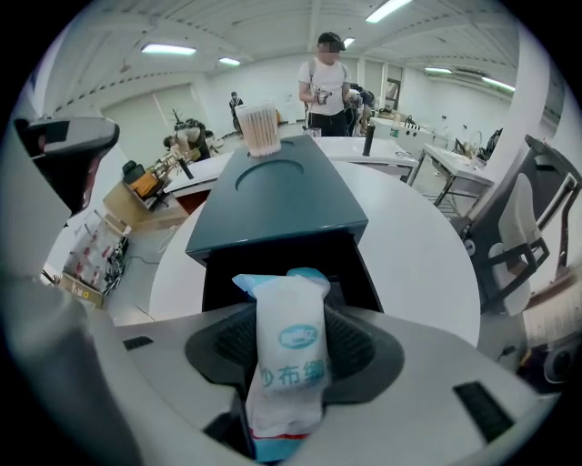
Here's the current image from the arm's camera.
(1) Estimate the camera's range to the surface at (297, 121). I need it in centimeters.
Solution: 494.1 cm.
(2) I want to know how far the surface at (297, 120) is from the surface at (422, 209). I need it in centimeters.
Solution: 678.5 cm.
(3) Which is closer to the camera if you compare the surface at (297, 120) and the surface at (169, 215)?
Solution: The surface at (169, 215).
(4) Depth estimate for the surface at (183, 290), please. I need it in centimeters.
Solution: 16.1 cm.
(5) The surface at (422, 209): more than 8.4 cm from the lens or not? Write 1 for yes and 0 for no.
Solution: 1
